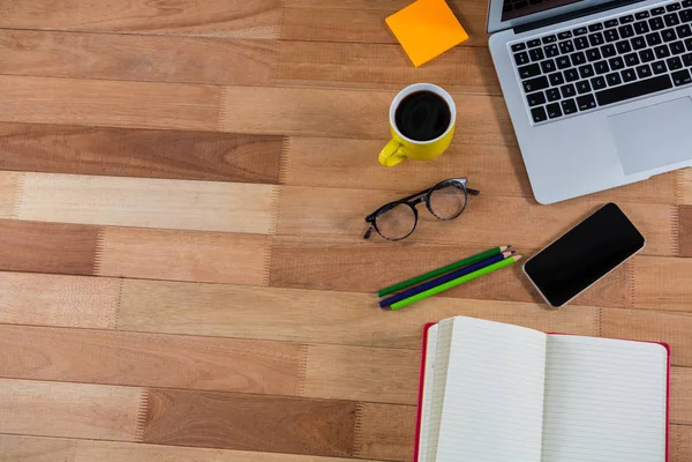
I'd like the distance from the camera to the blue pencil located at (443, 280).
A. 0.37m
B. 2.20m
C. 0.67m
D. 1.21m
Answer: D
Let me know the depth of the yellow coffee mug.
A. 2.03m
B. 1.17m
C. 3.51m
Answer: B
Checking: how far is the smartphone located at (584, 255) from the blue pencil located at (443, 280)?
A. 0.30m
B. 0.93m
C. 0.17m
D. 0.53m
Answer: C
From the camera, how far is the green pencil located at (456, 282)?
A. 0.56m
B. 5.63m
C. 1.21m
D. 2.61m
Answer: C
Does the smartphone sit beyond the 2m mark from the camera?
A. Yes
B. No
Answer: B
